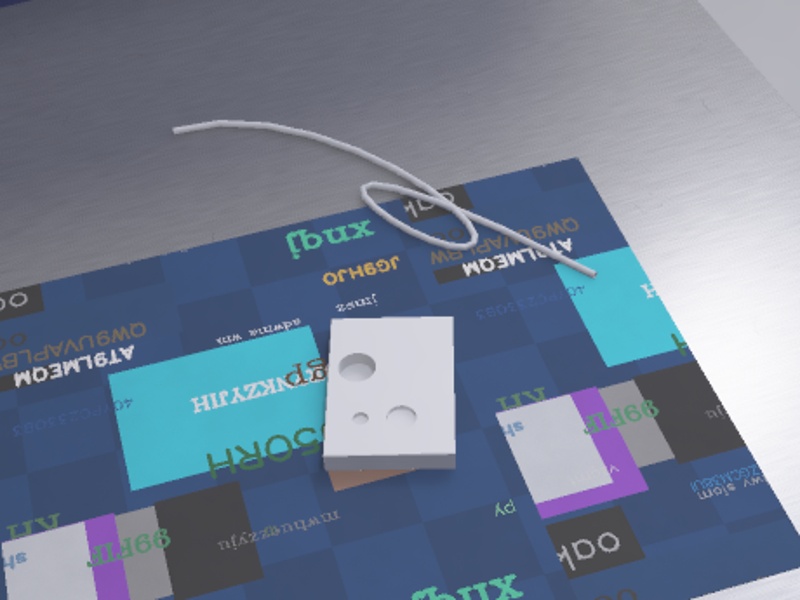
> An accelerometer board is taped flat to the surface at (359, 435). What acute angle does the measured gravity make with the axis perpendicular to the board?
0 deg
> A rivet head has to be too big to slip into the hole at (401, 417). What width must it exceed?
1.6cm
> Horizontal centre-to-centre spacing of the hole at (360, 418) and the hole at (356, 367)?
3.6cm
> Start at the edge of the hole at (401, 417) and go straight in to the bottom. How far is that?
0.3cm
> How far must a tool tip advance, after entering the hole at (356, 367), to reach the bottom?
0.9cm
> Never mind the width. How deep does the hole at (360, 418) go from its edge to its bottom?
0.3cm
